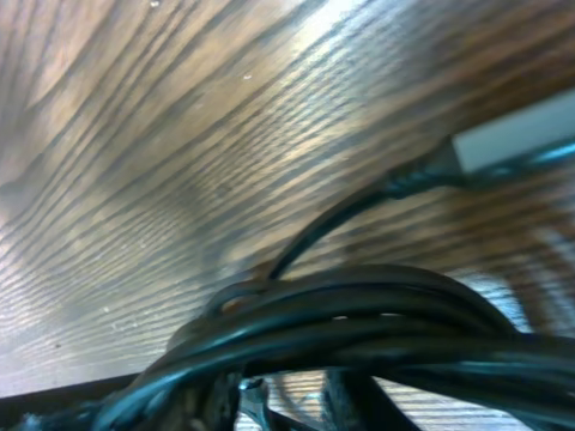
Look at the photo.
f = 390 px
The point at (206, 107) is at a depth of 11 centimetres.
The camera sees the point at (430, 218) at a depth of 9 centimetres.
From where the picture was taken, the point at (206, 307) is about 15 centimetres away.
Of the two, the point at (82, 86) and the point at (192, 390), the one nearest the camera is the point at (192, 390).
By my estimate, the point at (416, 310) is 7 centimetres from the camera.
Measured from the camera, the point at (515, 55) is 7 centimetres away.
